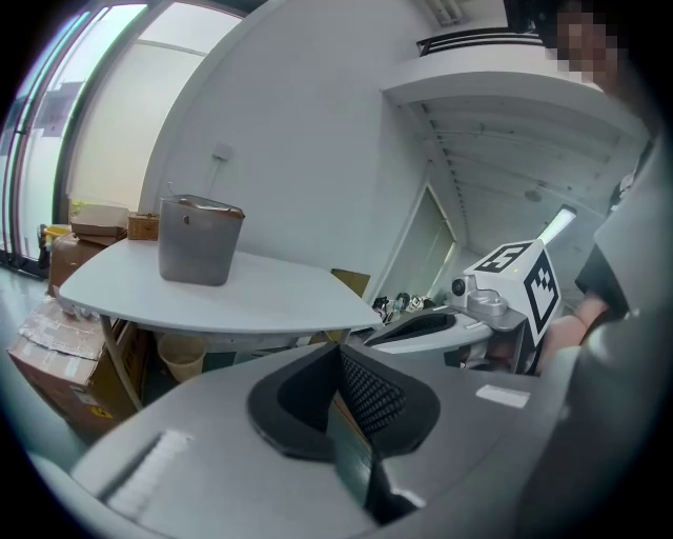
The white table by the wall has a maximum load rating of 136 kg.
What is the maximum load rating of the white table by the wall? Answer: The maximum load rating of the white table is 136 kg.
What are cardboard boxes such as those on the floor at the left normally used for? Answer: Storing and shipping goods
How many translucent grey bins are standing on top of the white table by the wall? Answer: There is one translucent grey bin on the table.
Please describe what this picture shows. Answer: The picture shows a wide-angle view of a bright, white-walled room with a white table holding a grey bin, cardboard boxes on the left, a grey gripper device in the foreground, and a person partly visible on the right beside a cube bearing black-and-white markers.
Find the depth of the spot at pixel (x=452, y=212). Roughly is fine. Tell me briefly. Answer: The spot at pixel (x=452, y=212) sits about 301 centimetres away.
